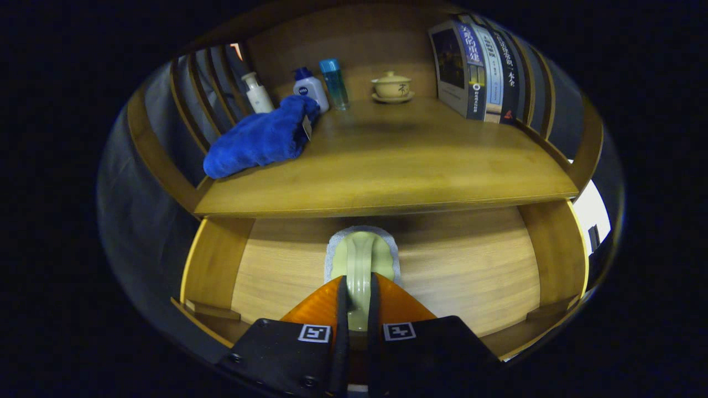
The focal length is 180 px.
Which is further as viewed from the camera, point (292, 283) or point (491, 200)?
point (292, 283)

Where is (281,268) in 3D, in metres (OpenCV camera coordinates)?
(-0.115, 0.114, 0.228)

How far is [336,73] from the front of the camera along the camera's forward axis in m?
0.271

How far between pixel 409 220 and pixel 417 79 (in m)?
0.377

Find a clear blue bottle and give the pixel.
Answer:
(334, 83)

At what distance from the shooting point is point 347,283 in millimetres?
114

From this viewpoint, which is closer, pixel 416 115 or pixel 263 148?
pixel 263 148

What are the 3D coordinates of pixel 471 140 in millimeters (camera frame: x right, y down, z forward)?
(141, -87, 177)

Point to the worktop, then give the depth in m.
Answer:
(398, 166), 0.165 m

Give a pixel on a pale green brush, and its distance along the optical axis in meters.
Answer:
[362,257], 0.131 meters

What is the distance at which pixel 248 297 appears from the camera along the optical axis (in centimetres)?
19.8

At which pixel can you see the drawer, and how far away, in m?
(470,277), 0.169 m

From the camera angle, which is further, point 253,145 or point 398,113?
point 398,113

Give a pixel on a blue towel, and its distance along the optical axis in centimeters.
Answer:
(260, 141), 19.0 centimeters

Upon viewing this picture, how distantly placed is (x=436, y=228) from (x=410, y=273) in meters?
0.079

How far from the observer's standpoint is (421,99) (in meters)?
0.314

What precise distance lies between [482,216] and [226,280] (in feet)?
1.391

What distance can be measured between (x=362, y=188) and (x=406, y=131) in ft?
0.417

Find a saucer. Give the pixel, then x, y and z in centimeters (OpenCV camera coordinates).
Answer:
(393, 100), at (7.0, -23.4, 30.1)

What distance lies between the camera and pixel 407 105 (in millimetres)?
291

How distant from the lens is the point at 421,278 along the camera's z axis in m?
0.186

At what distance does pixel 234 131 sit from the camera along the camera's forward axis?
224 millimetres

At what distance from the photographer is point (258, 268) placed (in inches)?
9.15
